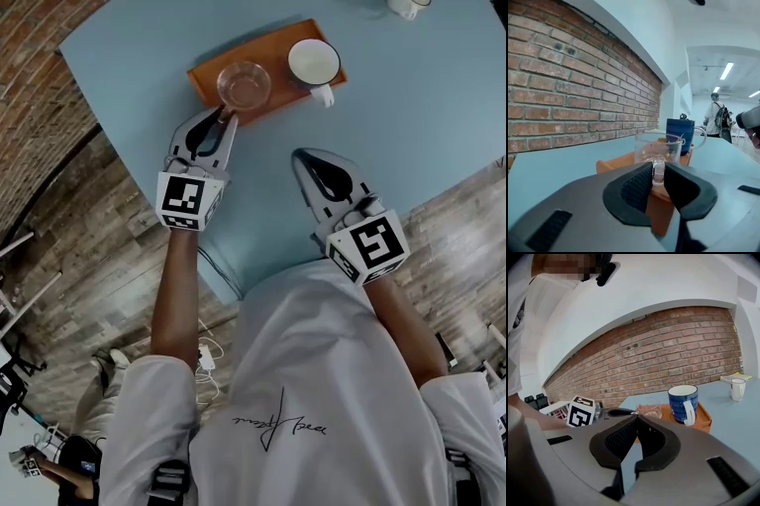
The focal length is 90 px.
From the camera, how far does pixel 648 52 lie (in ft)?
1.706

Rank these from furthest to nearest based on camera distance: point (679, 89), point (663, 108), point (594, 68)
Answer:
point (679, 89) → point (663, 108) → point (594, 68)

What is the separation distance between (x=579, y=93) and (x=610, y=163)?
0.391 meters

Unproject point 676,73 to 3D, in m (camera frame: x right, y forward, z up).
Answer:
(0.538, 0.921, 0.718)

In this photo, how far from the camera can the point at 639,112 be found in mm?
768

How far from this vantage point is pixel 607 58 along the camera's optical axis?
442mm

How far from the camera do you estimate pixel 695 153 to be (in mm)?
331

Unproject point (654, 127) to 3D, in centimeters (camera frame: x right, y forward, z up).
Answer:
(25.1, 102.6, -1.1)

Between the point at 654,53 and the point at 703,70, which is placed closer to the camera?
the point at 654,53

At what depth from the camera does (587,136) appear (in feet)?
1.455

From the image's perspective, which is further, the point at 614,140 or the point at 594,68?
the point at 614,140

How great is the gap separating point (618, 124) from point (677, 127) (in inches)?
18.64

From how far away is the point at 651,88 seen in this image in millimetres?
881

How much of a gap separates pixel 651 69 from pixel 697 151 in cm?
81.5

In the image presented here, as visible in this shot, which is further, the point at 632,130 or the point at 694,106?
the point at 694,106

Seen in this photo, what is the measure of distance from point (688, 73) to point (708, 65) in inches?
89.04

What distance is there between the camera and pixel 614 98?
21.54 inches

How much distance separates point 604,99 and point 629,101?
20.6 cm

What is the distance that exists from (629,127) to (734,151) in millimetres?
745

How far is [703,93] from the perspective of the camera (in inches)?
130.83

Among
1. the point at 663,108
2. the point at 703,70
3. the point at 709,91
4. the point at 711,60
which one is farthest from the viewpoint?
the point at 709,91

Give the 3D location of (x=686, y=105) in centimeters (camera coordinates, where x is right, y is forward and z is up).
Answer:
(170.3, 244.7, 68.0)

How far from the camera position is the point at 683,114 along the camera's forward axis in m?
2.287
